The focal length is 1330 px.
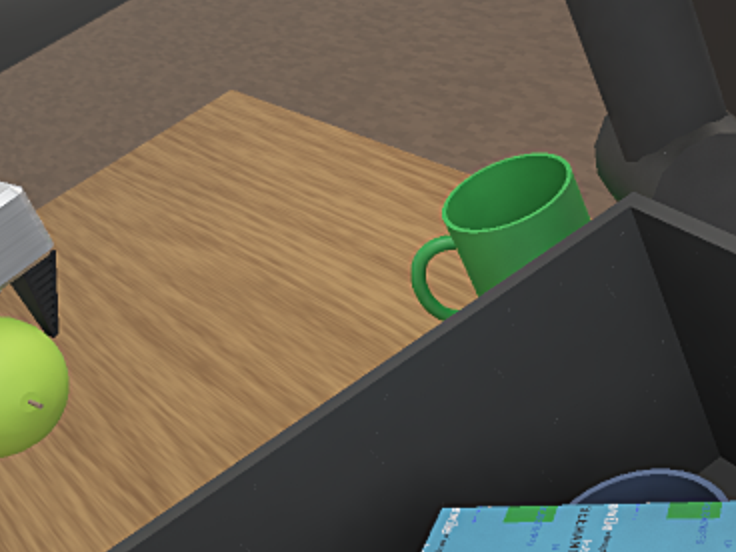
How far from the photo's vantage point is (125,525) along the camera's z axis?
2.915 ft

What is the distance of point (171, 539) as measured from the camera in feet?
1.871

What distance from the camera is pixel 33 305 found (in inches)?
27.79

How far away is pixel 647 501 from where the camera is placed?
0.571 meters

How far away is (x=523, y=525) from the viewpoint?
525 mm

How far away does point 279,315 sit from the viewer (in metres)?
1.032

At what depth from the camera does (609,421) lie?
25.90 inches

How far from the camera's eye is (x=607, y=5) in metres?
0.644

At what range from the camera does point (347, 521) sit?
607 millimetres

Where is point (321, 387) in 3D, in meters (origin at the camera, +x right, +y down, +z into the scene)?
(-0.032, 0.076, 0.926)

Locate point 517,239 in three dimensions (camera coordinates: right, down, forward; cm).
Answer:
(9.1, -2.3, 80.4)
